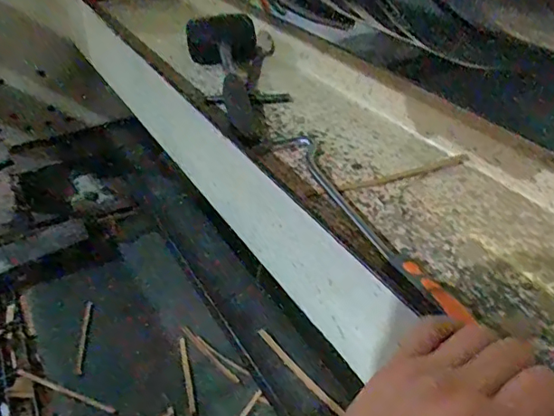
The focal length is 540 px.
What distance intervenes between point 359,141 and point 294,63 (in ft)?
0.889

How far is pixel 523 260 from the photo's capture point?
16.28 inches

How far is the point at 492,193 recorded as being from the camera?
0.492 metres

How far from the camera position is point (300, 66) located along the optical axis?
0.803 meters

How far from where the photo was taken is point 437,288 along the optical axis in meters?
0.356

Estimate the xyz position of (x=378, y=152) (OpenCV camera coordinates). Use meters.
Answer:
(0.105, -0.058, 0.558)

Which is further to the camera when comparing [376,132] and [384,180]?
[376,132]

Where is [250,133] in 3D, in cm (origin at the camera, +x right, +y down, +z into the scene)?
(-2.9, -8.2, 59.2)

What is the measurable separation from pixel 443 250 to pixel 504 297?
0.061 meters

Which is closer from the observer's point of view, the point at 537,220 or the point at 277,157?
the point at 537,220

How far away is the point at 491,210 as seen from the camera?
46.9 centimetres

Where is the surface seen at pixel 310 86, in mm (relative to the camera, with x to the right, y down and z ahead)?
(47, -171, 758)

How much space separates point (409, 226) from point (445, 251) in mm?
44

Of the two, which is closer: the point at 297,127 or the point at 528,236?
the point at 528,236

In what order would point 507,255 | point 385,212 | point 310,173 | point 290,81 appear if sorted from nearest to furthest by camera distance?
point 507,255, point 385,212, point 310,173, point 290,81

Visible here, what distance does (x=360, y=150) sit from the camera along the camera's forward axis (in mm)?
565

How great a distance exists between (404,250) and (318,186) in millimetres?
119

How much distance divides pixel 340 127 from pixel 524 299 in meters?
0.307

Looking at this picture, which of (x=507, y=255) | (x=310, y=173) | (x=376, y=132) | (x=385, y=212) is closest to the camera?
(x=507, y=255)

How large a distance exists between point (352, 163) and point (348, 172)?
0.017m

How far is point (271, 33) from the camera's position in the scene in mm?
842

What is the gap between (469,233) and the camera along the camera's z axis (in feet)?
1.457

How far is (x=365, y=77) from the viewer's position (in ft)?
2.241
